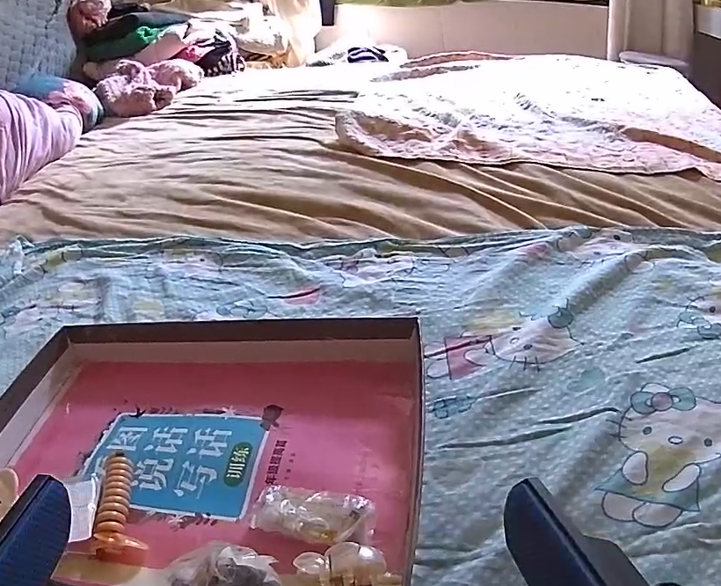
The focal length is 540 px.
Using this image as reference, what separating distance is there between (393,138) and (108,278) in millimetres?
495

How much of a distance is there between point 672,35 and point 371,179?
2409 mm

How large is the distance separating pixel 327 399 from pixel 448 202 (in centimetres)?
34.6

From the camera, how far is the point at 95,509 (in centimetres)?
27.2

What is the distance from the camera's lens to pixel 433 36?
2.606 meters

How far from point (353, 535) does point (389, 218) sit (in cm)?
42.2

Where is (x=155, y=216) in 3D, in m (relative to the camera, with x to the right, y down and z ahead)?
(-0.286, -0.111, 0.718)

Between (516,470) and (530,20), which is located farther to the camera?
(530,20)

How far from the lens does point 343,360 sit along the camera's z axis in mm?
400

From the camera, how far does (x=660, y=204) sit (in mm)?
589

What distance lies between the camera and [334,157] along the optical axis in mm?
832

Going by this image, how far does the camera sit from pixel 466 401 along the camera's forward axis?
353mm

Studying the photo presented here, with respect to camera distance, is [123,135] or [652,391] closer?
[652,391]

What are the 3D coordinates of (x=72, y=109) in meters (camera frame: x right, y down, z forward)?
(-0.764, -0.519, 1.261)

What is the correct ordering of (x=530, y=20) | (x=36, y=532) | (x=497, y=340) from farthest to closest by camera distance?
1. (x=530, y=20)
2. (x=497, y=340)
3. (x=36, y=532)

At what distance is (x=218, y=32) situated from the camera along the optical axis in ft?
6.739

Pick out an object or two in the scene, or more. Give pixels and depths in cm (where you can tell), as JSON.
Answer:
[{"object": "shallow dark box", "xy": [411, 425]}, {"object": "orange spiral clip", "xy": [114, 509], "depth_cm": 27.4}, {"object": "pearl clip", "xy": [350, 570], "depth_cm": 22.6}]

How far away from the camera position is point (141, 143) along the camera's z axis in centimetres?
112.6
